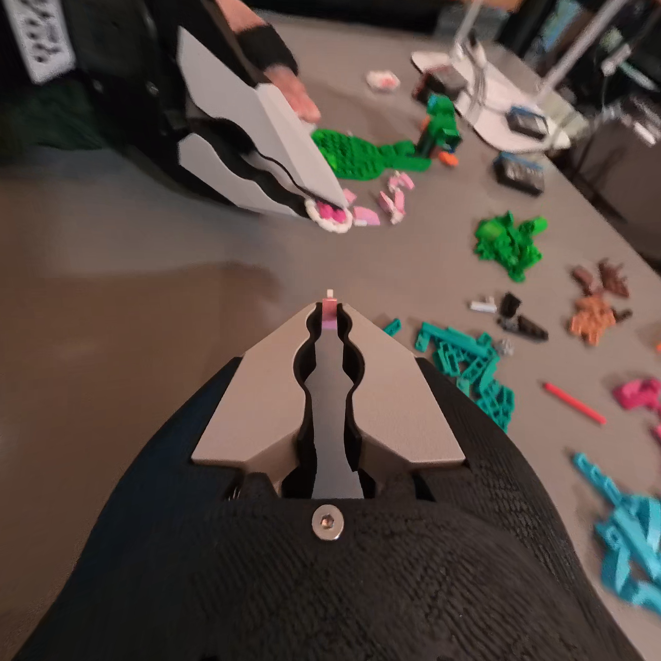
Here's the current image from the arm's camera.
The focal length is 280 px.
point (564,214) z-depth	32 cm
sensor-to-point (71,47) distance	14 cm
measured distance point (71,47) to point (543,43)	305 cm
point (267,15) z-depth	37 cm
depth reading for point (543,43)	193 cm
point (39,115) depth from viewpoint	17 cm
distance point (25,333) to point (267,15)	49 cm
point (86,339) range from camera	15 cm
